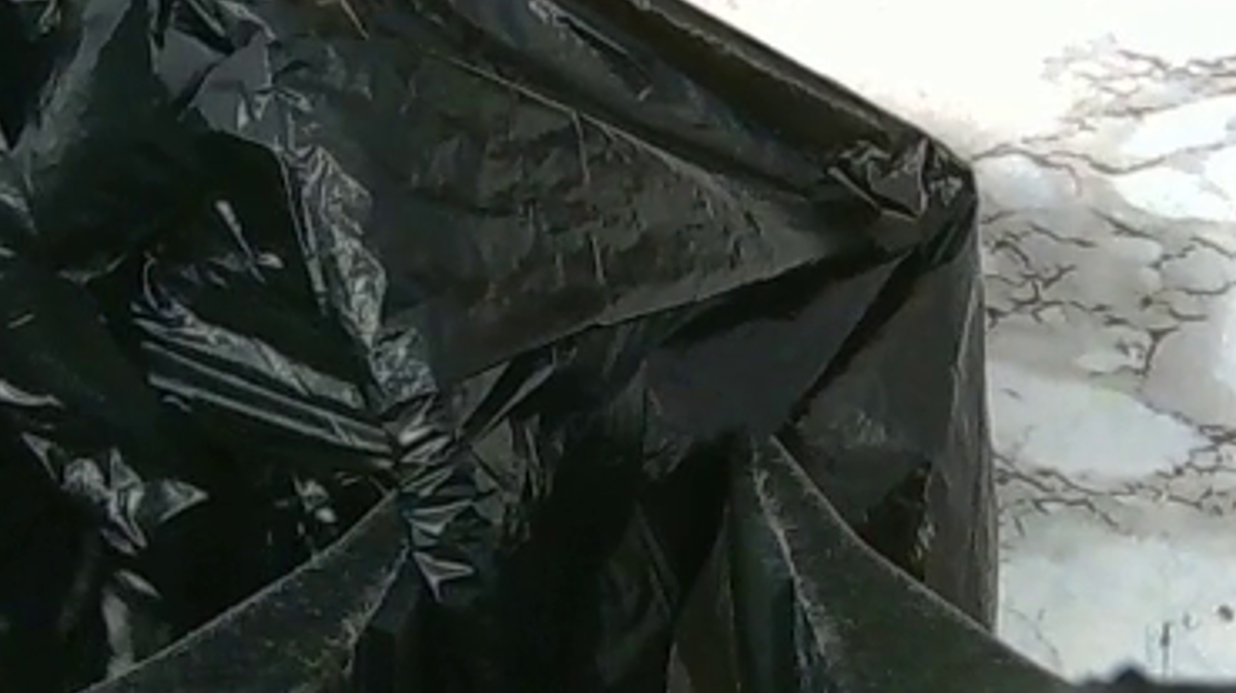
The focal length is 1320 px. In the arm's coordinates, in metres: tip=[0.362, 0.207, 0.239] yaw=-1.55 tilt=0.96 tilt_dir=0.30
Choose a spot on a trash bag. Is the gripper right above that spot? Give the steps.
Trash bag: pixel (206, 306)
Where the gripper would land: (622, 462)
Error right in the picture ≈ -0.040 m
Error up in the picture ≈ 0.019 m
Picture right, in the arm's axes = (cos(yaw), sin(yaw)) = (cos(-1.55), sin(-1.55)) = (0.021, -1.000)
Picture up, in the arm's axes = (-sin(yaw), cos(yaw)) = (1.000, 0.021)
Move = error right * picture right + error up * picture up = -0.040 * (0.021, -1.000) + 0.019 * (1.000, 0.021) = (0.018, 0.040) m
New position = tip + move = (0.362, 0.207) + (0.018, 0.040) = (0.380, 0.247) m
Length of the move = sqrt(0.018^2 + 0.040^2) = 0.044 m
Lined up (within 0.02 m)? 0.044 >= 0.02, so no
